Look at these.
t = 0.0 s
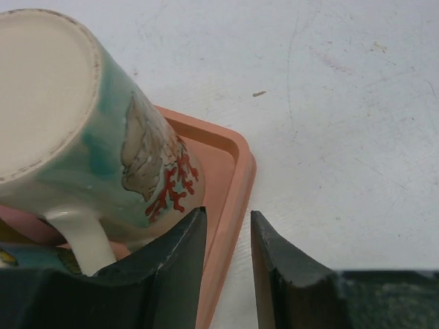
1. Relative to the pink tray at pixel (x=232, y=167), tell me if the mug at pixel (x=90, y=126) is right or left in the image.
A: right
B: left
B
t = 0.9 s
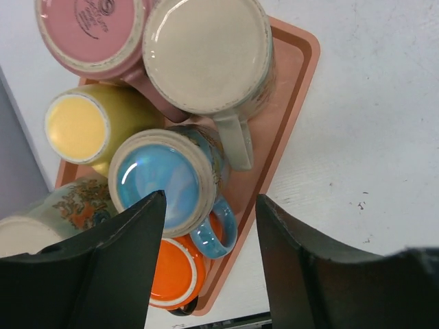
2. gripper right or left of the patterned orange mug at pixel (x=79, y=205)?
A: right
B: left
A
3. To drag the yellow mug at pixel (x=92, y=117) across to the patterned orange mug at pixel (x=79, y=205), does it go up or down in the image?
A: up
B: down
B
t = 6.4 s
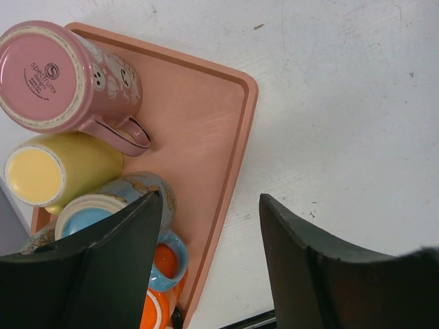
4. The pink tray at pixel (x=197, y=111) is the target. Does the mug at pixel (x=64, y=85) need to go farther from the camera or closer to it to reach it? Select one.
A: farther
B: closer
A
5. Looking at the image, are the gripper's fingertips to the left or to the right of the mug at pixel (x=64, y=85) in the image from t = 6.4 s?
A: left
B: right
B
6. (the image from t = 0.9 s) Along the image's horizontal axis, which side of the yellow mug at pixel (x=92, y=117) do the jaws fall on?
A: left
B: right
B
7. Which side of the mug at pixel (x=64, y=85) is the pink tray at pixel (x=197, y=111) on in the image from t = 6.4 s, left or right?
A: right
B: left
A
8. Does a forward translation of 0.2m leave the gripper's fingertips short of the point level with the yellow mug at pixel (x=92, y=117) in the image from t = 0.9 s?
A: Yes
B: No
B
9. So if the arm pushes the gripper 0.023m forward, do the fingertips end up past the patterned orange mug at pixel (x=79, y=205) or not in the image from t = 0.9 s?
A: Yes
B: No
B
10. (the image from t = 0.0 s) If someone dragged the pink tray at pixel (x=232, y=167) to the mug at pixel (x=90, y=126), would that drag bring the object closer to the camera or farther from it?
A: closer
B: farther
A
